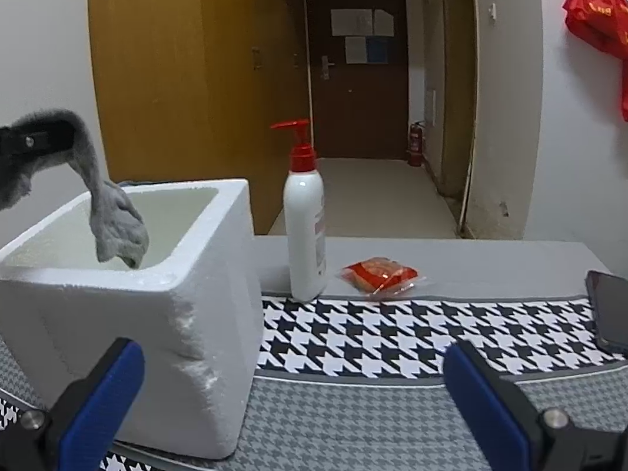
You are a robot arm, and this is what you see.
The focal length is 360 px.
approx. length of the red snack packet at 381,276: 99 millimeters.
the box at 128,308 depth from viewpoint: 167 millimeters.
depth reading for the sock at 110,207: 202 millimeters.
range to the houndstooth tablecloth at 381,338: 350 millimeters.
